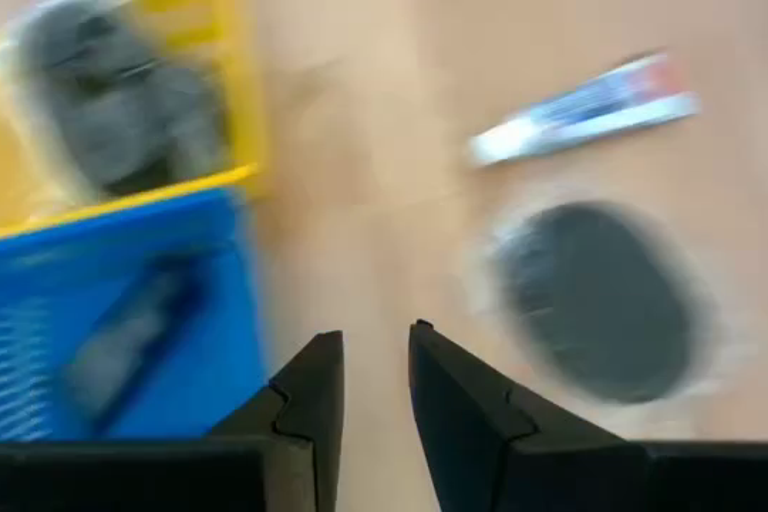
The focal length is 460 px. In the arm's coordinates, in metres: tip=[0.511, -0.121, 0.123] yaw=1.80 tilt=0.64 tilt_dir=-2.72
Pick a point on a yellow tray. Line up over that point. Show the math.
Yellow tray: pixel (7, 199)
Going straight down, the gripper lands at: (386, 366)
Error right in the image ≈ -0.191 m
Error up in the image ≈ 0.085 m
Image right, in the arm's axes = (cos(yaw), sin(yaw)) = (cos(1.80), sin(1.80)) = (-0.227, 0.974)
Image up, in the arm's axes = (-sin(yaw), cos(yaw)) = (-0.974, -0.227)
Move = error right × image right + error up × image up = -0.191 × (-0.227, 0.974) + 0.085 × (-0.974, -0.227) = (-0.039, -0.205) m
New position = tip + move = (0.511, -0.121) + (-0.039, -0.205) = (0.472, -0.326) m
Length of the move = √((-0.039)² + (-0.205)²) = 0.209 m
Lined up before the move (within 0.02 m)? 0.209 ≥ 0.02, so no
